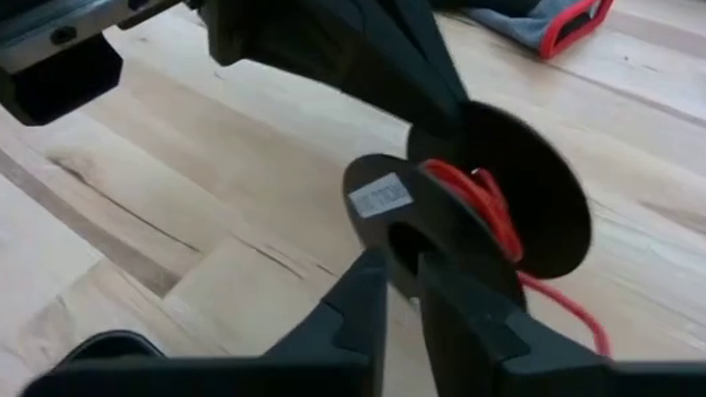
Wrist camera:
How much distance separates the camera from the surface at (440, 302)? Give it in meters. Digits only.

0.083

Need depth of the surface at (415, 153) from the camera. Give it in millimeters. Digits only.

140

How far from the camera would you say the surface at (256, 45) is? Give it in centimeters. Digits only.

14.1

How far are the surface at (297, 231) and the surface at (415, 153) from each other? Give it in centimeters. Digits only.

5.9

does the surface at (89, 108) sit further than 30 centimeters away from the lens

No

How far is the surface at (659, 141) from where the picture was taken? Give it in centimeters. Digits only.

20.2

